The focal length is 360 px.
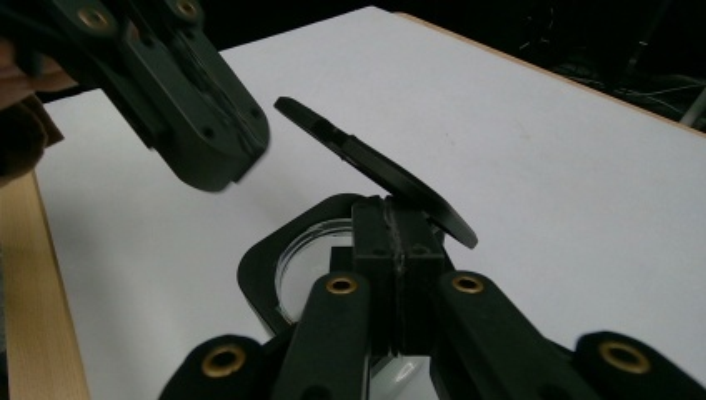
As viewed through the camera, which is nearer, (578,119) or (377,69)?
(578,119)

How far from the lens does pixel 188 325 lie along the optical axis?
0.714ft

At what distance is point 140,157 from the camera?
1.063 ft

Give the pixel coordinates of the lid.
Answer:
(375, 167)

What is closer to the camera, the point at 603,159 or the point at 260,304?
the point at 260,304

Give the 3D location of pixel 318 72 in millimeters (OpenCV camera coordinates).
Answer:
(-40, -152, 432)

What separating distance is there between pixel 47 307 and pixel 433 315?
0.867 feet

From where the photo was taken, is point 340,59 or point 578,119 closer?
point 578,119

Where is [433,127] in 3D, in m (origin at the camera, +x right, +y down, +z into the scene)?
(0.079, -0.070, 0.353)

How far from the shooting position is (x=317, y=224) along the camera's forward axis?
17.1cm

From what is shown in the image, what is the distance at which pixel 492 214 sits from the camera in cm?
27.6

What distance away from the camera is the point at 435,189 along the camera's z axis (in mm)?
295

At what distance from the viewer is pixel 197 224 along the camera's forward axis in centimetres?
27.2

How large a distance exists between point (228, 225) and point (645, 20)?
1958 millimetres

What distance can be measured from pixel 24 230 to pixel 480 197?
1.142 feet

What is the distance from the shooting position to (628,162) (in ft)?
1.032

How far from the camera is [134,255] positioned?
0.252m

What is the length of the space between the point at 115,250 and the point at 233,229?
3.25 inches
